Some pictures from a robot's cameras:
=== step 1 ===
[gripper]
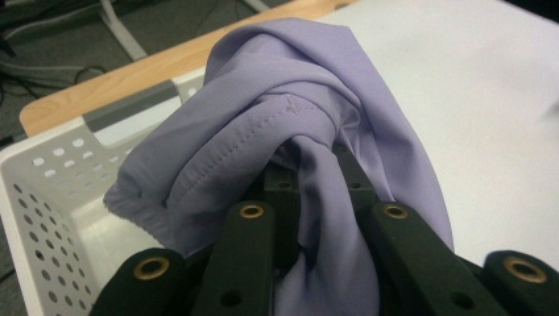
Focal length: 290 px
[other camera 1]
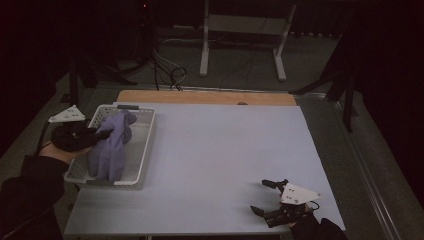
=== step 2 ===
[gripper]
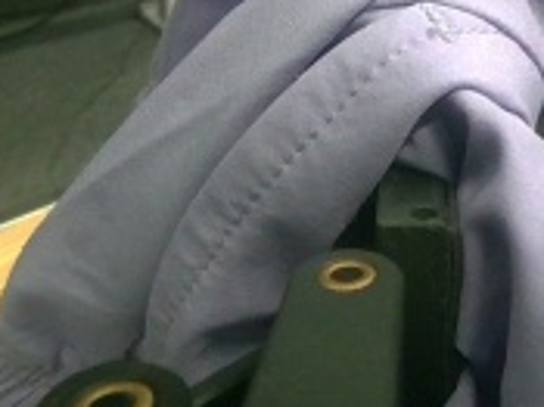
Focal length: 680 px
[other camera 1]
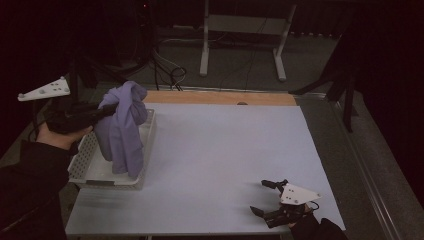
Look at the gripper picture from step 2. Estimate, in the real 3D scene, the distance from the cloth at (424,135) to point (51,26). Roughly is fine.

Approx. 83 inches

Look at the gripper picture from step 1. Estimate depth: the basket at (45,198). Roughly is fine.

Approx. 9 inches

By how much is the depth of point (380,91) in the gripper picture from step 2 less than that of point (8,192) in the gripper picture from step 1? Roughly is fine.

4 inches

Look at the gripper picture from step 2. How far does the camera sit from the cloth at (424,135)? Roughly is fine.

Approx. 3 inches

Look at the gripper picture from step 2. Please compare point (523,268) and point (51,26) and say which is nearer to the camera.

Point (523,268)

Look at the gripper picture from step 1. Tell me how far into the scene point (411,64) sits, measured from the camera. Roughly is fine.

Approx. 17 inches

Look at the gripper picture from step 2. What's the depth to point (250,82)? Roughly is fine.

Approx. 4 inches

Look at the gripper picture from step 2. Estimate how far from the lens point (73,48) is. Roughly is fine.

Approx. 77 inches

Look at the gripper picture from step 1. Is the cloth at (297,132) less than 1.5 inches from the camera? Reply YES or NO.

NO

